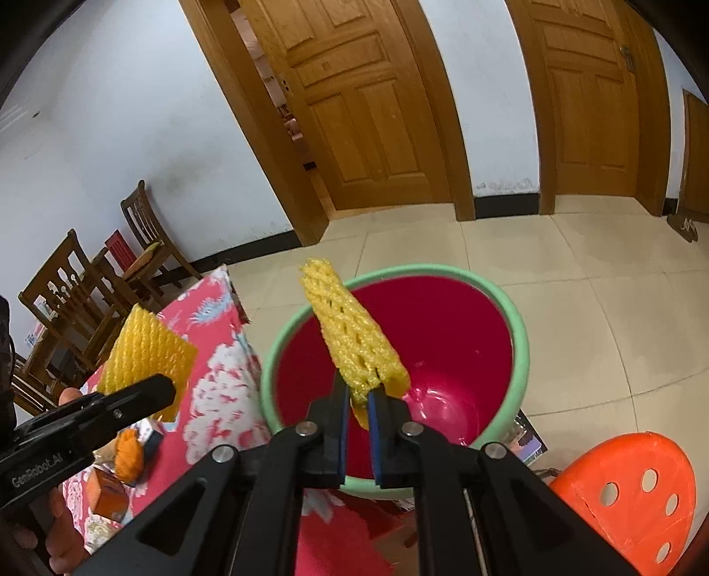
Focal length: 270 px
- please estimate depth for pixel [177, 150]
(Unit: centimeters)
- About 116.8 cm from the camera.
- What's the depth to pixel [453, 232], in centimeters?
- Estimated at 121.1 cm.
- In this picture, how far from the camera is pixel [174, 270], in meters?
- Looks like 1.914 m.
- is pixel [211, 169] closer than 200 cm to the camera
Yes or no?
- Yes
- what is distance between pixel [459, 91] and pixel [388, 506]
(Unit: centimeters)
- I'd say 130.2 cm.
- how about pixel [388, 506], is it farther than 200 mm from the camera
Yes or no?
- Yes
